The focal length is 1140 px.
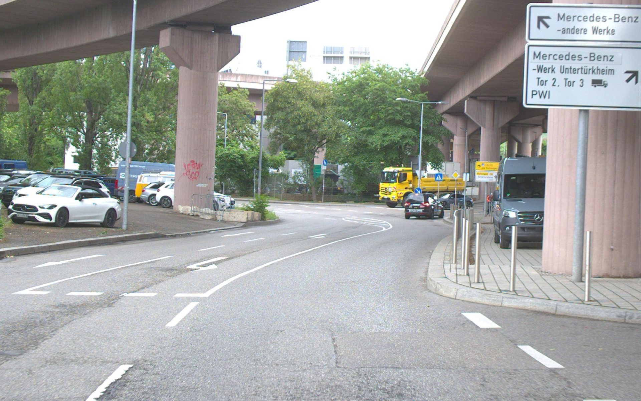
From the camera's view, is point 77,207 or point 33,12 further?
point 33,12

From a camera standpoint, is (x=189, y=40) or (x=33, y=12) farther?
(x=33, y=12)

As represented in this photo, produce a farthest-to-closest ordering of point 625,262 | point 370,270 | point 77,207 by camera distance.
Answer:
point 77,207 → point 370,270 → point 625,262

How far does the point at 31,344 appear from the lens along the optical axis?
11.5m

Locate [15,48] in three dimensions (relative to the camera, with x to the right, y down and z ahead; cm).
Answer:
(-2019, -977, 7617)

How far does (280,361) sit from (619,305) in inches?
241

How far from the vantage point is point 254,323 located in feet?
45.1

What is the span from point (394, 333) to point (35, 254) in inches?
652

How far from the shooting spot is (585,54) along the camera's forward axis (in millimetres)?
17817

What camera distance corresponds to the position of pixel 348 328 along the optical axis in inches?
515

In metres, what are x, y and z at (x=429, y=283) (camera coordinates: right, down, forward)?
(1.91, 1.49, 19.69)

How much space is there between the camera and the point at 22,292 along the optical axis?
17420 mm

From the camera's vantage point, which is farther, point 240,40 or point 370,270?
point 240,40

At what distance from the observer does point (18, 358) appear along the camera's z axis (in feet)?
34.5

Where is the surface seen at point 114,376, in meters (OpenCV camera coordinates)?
(-1.70, 1.49, 9.52)

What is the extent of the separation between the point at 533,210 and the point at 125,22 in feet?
124

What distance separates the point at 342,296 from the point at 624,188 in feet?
17.3

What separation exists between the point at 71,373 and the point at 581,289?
31.7 ft

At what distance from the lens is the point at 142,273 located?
71.7ft

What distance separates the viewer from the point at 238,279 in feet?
67.1

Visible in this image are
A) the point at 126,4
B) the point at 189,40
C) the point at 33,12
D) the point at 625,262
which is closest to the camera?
the point at 625,262

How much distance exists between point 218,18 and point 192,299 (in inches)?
1594

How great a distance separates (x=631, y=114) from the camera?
770 inches
